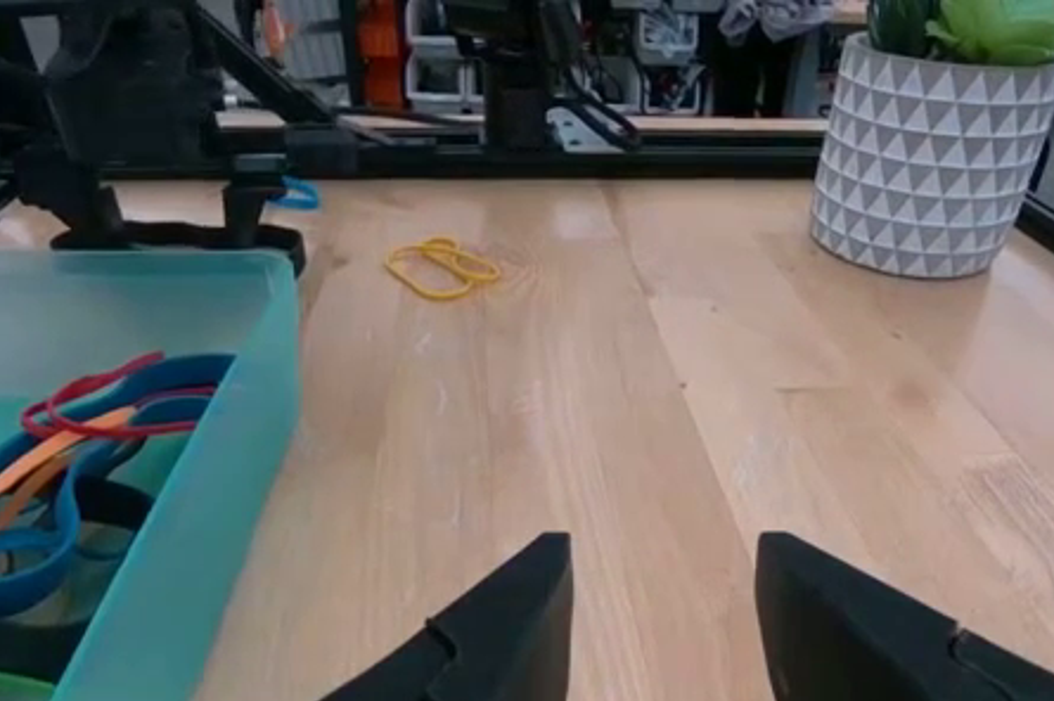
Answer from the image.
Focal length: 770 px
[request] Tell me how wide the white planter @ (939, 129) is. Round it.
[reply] Probably around 0.12 metres.
